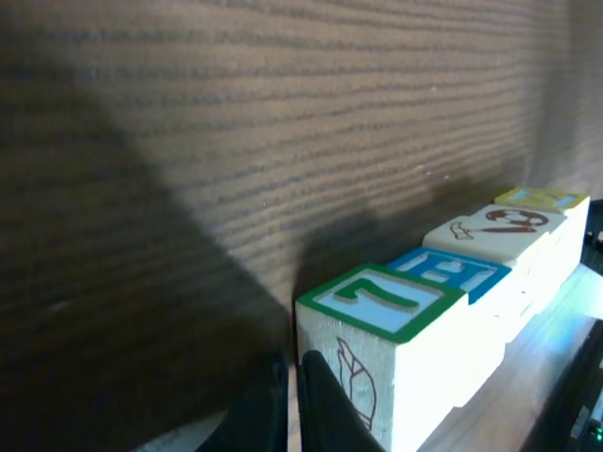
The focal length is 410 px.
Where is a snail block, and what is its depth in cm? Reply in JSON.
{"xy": [382, 319], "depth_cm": 9.0}
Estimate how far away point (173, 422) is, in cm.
8.1
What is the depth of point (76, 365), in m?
0.07
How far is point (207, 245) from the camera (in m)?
0.08
